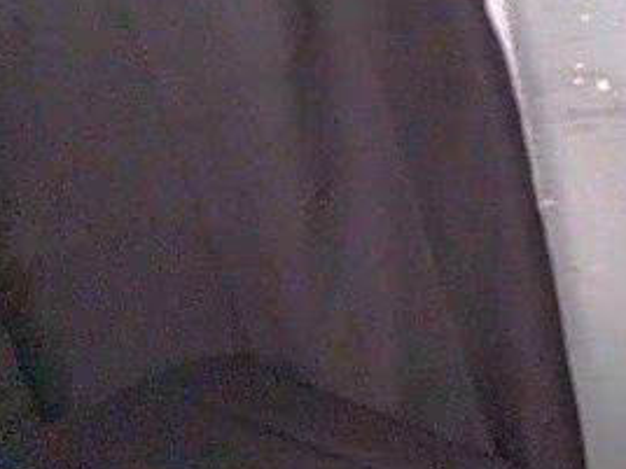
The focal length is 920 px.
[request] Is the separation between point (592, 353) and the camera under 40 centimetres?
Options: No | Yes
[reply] No
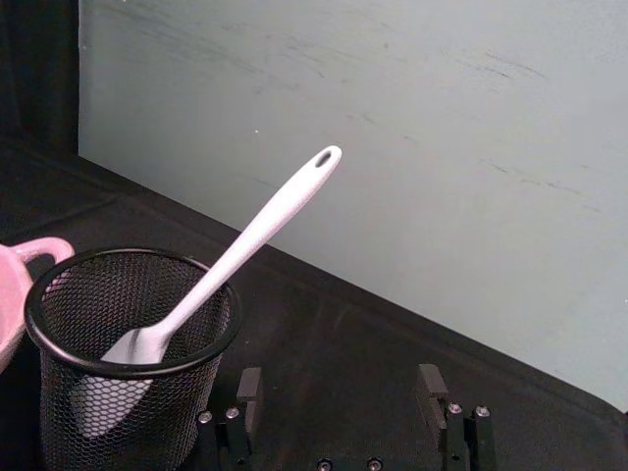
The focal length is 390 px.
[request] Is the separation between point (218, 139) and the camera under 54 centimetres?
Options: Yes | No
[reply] No
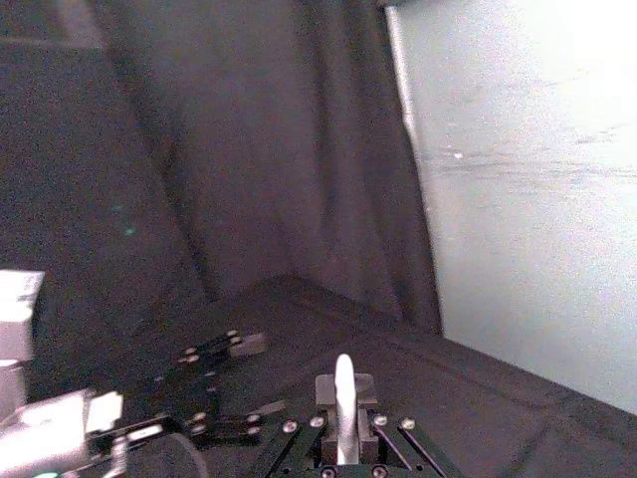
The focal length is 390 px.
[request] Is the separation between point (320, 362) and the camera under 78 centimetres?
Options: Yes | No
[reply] Yes
